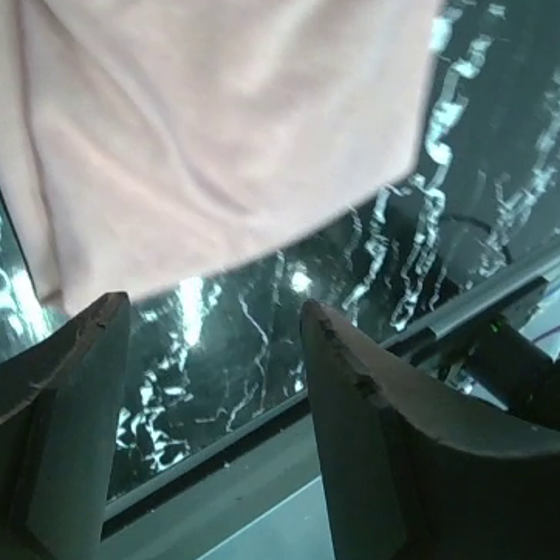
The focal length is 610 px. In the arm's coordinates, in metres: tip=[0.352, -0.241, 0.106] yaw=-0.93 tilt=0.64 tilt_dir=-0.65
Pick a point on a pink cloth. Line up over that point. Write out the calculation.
Pink cloth: at (192, 34)
Spot straight below the gripper: (78, 162)
Gap right in the picture ≈ 0.046 m
Gap up in the picture ≈ 0.033 m
Picture right, in the arm's axes = (cos(yaw), sin(yaw)) = (cos(-0.93), sin(-0.93)) = (0.598, -0.802)
Picture up, in the arm's axes = (-sin(yaw), cos(yaw)) = (0.802, 0.598)
Move = gap right × picture right + gap up × picture up = 0.046 × (0.598, -0.802) + 0.033 × (0.802, 0.598) = (0.054, -0.017) m
Target = tip + move = (0.352, -0.241) + (0.054, -0.017) = (0.406, -0.258) m
Length of the move = √(0.054² + (-0.017)²) = 0.057 m
Lined up already (within 0.02 m)? 0.057 ≥ 0.02, so no
